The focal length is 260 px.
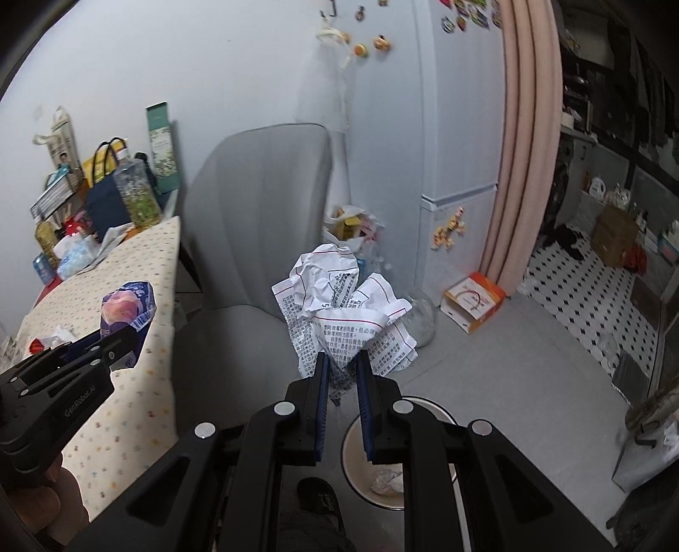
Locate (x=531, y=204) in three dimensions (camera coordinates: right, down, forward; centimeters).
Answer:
(78.3, -35.5, 80.4)

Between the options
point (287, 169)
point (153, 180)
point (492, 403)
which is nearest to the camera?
point (287, 169)

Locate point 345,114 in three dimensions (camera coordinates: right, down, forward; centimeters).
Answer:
(2.2, -66.8, 82.3)

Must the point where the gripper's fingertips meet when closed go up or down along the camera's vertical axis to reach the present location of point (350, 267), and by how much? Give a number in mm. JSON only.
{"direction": "up", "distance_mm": 49}

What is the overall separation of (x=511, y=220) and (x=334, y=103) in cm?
91.4

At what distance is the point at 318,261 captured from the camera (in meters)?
0.133

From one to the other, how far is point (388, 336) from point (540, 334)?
1.327 meters

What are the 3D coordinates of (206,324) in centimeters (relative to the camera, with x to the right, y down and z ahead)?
(-38.1, 9.6, 68.0)

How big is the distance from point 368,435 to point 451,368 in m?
1.043

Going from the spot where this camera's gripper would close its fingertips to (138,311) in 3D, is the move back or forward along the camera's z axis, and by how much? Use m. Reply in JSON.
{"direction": "forward", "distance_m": 0.035}

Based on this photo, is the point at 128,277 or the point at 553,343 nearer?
the point at 128,277

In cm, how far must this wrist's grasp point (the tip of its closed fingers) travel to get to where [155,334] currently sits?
29.4

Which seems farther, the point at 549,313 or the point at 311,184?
the point at 549,313

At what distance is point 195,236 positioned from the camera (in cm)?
61.9

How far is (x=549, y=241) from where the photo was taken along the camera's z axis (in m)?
1.526

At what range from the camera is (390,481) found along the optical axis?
53.4cm

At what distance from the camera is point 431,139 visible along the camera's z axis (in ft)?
2.132

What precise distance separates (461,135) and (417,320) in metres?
0.663

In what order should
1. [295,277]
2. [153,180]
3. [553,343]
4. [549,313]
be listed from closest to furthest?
[295,277]
[153,180]
[553,343]
[549,313]

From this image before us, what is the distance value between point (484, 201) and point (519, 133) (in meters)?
0.343

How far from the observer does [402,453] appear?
65mm

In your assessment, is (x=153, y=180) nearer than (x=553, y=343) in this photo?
Yes

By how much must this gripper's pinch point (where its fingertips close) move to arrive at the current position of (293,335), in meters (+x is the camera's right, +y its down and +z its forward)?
(-0.026, -0.013, 0.010)

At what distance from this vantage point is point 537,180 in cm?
72.8

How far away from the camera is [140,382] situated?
0.724 feet

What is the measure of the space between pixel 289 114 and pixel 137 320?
1064 millimetres

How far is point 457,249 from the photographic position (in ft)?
3.318
